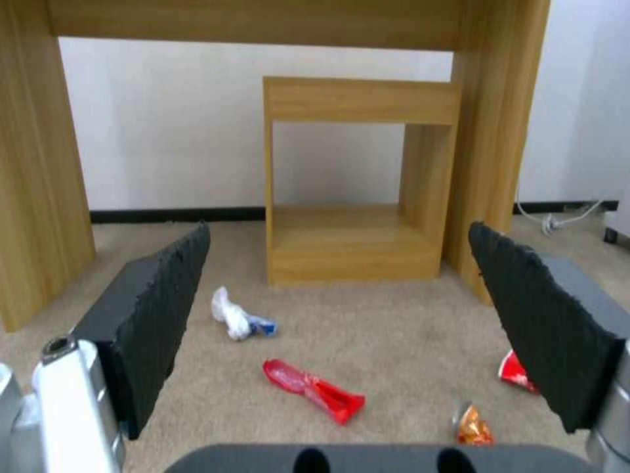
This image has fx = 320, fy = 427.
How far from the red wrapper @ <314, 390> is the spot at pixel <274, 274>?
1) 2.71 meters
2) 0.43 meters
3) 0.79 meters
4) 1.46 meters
2
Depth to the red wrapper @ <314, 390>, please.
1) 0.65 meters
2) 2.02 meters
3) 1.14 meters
1
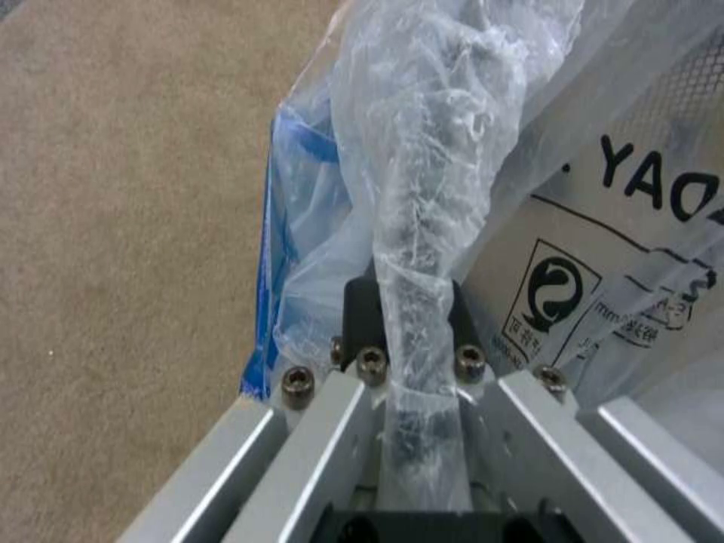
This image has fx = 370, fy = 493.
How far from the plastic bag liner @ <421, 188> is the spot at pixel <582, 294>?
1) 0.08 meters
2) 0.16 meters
2
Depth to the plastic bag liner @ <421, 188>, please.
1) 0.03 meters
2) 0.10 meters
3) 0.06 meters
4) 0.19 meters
2
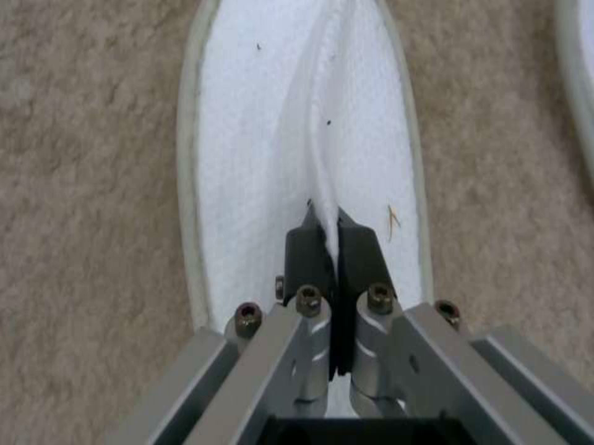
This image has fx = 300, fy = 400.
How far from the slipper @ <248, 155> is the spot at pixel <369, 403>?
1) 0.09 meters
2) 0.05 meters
1
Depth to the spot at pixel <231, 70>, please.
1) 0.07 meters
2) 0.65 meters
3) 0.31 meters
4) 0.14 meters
4
